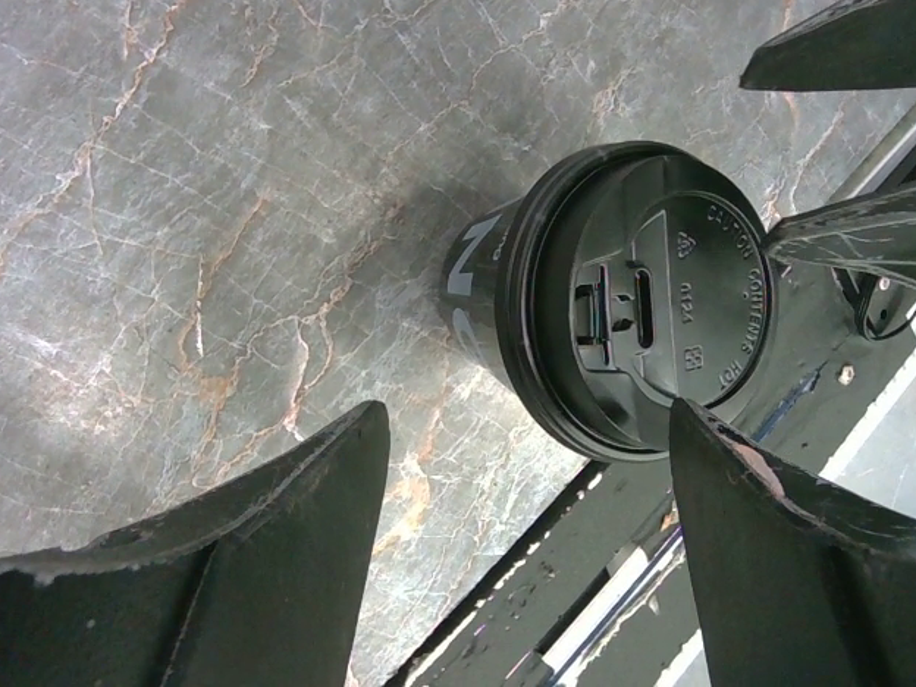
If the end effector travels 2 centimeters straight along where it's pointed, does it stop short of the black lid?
yes
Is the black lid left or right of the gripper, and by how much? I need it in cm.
The left/right gap between the gripper fingers and the black lid measures 3.3 centimeters right.
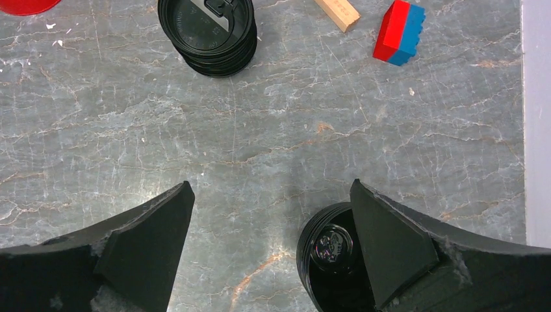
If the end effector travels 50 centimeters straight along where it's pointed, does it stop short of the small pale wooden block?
no
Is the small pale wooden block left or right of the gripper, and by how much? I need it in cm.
The left/right gap between the gripper fingers and the small pale wooden block measures 8.7 centimeters right.
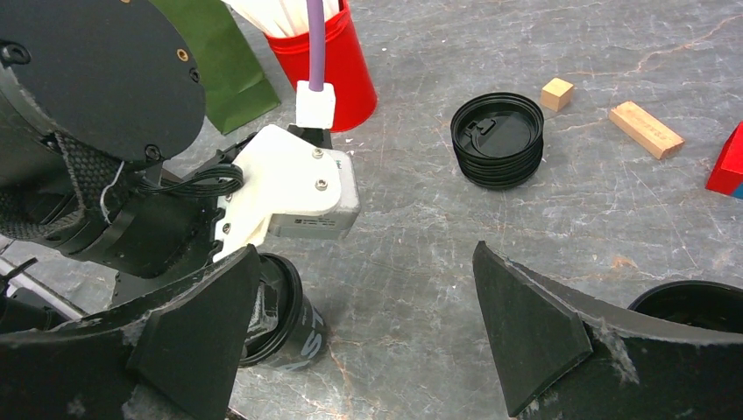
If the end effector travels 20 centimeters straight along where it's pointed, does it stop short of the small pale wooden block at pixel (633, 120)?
yes
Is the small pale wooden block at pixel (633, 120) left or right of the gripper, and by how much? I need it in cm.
The left/right gap between the gripper fingers and the small pale wooden block at pixel (633, 120) measures 28.6 centimeters right.
